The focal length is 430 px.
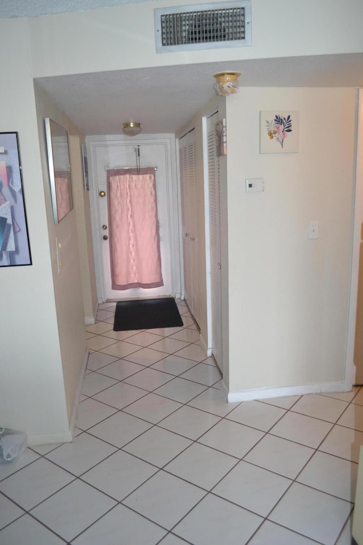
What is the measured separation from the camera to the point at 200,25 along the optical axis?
6.38 feet

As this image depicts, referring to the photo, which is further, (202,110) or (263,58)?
(202,110)

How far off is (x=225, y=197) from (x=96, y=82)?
99 centimetres

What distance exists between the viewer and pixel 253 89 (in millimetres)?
2504

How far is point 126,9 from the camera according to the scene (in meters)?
1.93

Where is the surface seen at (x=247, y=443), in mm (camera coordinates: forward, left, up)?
(2461, -377, -983)

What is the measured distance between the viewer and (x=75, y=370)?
9.83 feet

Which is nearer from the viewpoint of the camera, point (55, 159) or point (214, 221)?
point (55, 159)

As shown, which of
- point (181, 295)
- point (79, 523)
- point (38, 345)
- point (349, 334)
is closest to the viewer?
point (79, 523)

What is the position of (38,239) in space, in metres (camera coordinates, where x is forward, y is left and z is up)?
(2.29, 0.76, 0.18)

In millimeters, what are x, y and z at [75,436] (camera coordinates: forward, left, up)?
(2584, 642, -991)

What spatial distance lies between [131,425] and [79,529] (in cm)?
82

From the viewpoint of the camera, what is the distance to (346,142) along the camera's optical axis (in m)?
2.65

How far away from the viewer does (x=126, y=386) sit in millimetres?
3186

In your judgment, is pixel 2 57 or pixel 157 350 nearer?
pixel 2 57

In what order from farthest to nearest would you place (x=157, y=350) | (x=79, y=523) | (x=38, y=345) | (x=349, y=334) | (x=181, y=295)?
(x=181, y=295)
(x=157, y=350)
(x=349, y=334)
(x=38, y=345)
(x=79, y=523)

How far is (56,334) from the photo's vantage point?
2.43m

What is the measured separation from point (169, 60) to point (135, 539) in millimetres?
2124

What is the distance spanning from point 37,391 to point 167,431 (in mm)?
809

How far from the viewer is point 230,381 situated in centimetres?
288

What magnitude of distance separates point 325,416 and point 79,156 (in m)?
3.13

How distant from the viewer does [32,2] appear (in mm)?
1767

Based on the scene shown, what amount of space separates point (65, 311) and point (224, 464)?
1.32 meters
